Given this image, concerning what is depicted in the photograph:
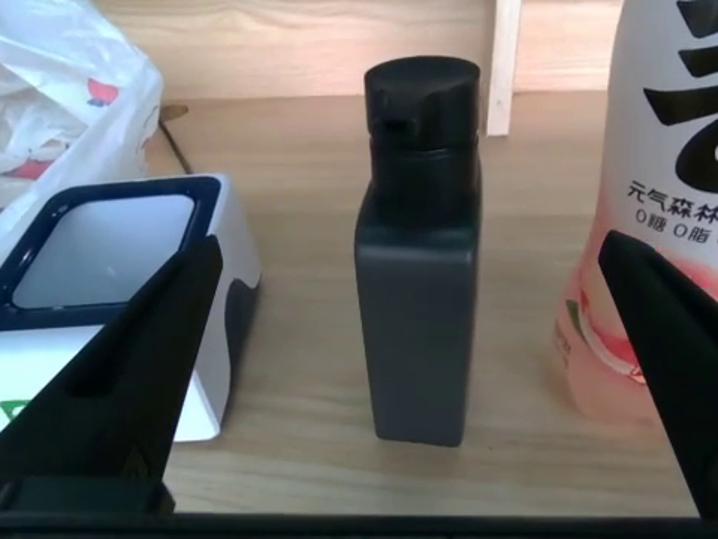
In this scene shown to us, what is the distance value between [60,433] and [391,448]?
154 mm

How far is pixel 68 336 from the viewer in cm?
18.0

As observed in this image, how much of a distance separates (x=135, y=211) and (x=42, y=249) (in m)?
0.042

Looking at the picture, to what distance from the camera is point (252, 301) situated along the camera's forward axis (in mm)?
262

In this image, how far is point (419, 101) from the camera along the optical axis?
0.109m

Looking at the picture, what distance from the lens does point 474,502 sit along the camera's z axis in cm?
18.3

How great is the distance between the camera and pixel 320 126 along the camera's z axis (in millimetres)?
465

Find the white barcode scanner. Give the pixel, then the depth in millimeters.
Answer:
(103, 300), 197 millimeters

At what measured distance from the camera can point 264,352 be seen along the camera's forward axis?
0.250 meters

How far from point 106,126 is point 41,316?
0.172 metres

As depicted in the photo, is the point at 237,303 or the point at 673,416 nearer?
the point at 673,416

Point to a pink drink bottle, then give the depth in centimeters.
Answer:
(702, 225), 12.5 centimeters

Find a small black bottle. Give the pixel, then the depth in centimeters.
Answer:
[419,270], 13.3 centimeters

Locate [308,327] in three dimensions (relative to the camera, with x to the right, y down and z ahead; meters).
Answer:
(-0.026, 0.031, 0.262)

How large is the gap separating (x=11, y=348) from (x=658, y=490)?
0.798 ft

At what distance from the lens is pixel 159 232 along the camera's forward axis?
0.222 m

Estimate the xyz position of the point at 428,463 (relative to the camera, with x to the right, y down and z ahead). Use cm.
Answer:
(2.8, 7.8, 19.7)

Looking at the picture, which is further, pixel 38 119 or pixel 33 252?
pixel 38 119

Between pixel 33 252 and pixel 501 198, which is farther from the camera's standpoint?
pixel 501 198

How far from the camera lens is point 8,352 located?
0.179 m
